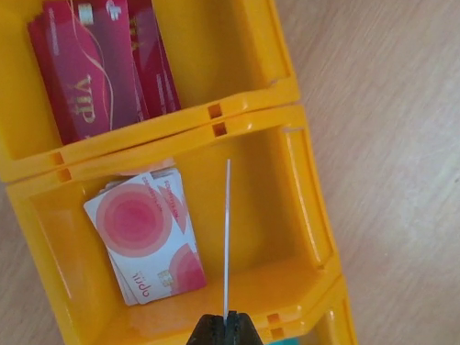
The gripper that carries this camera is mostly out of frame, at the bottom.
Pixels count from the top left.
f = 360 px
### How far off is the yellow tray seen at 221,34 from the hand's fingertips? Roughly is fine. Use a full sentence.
The distance from the fingertips to the yellow tray seen at 221,34 is 0.22 m.

